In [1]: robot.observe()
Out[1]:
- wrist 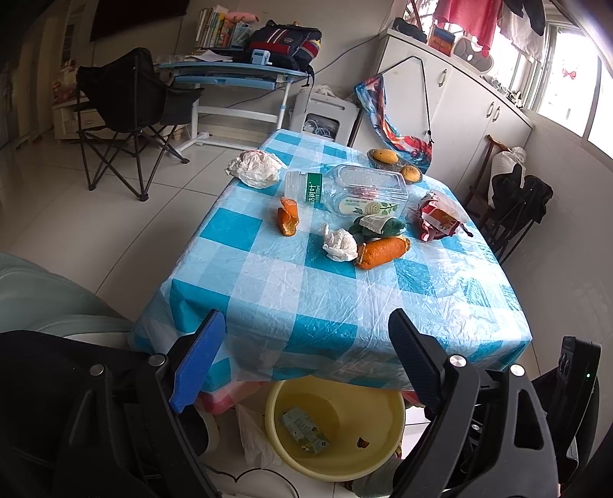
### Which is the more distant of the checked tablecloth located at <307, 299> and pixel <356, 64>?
pixel <356, 64>

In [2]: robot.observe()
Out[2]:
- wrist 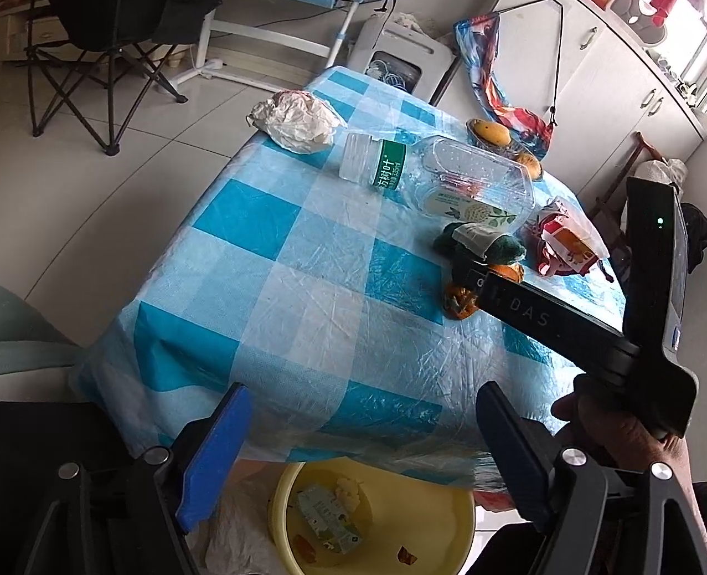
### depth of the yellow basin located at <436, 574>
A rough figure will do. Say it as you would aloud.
twenty-six centimetres

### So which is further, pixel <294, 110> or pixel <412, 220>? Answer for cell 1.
pixel <294, 110>

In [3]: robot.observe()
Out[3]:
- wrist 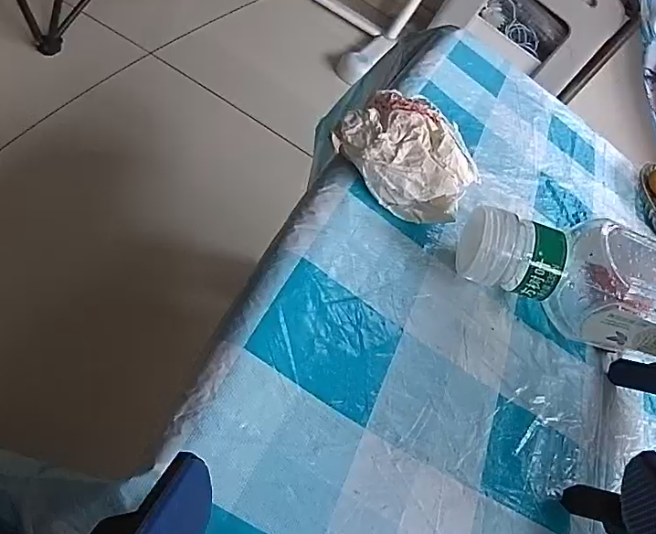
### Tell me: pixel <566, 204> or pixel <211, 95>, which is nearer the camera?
pixel <566, 204>

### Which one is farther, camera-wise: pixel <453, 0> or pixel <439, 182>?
pixel <453, 0>

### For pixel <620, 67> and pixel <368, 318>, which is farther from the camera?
pixel <620, 67>

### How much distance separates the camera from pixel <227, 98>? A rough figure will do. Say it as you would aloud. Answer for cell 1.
one hundred twenty-nine centimetres

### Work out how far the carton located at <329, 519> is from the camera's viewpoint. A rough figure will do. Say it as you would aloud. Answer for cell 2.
forty-two centimetres

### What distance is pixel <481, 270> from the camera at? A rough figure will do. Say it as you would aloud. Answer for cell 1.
thirty-one centimetres

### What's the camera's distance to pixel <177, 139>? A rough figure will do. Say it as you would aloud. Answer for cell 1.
one hundred thirty-four centimetres

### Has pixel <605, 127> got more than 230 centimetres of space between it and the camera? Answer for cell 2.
no

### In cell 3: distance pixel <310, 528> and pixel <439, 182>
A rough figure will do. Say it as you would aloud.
eighteen centimetres

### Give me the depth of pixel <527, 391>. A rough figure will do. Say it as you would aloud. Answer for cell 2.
twenty centimetres

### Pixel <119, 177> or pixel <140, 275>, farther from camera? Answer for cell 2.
pixel <119, 177>

